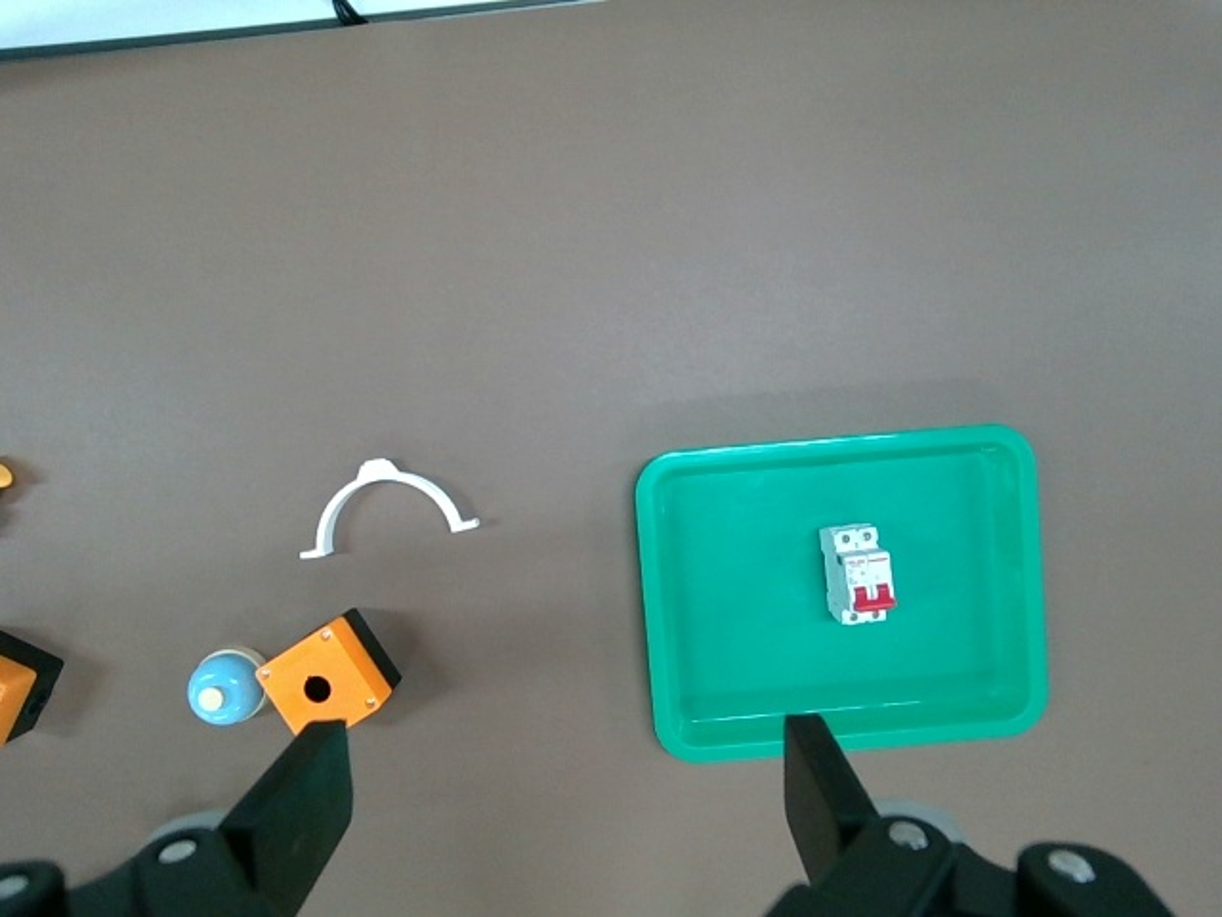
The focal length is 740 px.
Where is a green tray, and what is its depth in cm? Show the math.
Location: (749, 650)
Endpoints: (646, 610), (1042, 576)
Size in pixels = sqrt((1042 - 646)^2 + (610 - 576)^2) = 397 px
Real size ≈ 33.0 cm
Depth = focal length * real size / size in pixels = 740 * 33.0 / 397 = 61.5 cm
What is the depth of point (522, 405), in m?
0.630
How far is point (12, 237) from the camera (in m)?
0.624
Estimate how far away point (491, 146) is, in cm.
61.9
